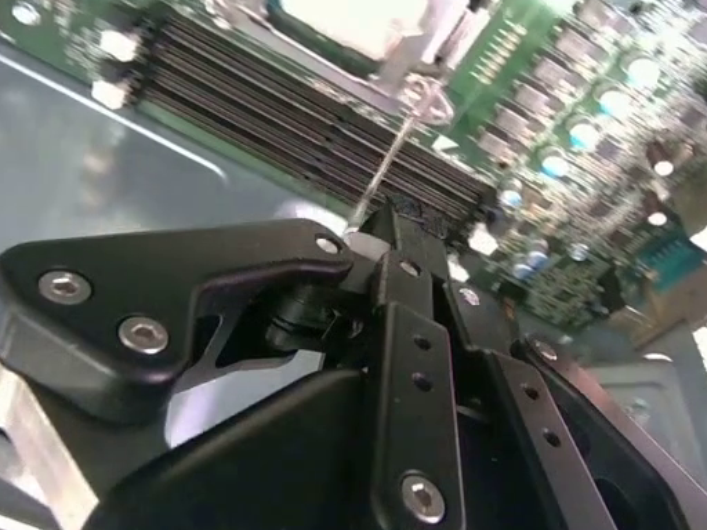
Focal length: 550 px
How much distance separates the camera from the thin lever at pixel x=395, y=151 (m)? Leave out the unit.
0.208
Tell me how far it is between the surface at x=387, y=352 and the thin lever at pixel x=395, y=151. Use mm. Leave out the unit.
136
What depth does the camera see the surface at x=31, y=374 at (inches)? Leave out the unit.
2.7
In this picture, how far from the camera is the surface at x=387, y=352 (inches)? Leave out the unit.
3.3
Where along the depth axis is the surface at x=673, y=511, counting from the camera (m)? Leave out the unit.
0.083
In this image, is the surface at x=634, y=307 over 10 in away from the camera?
Nope.
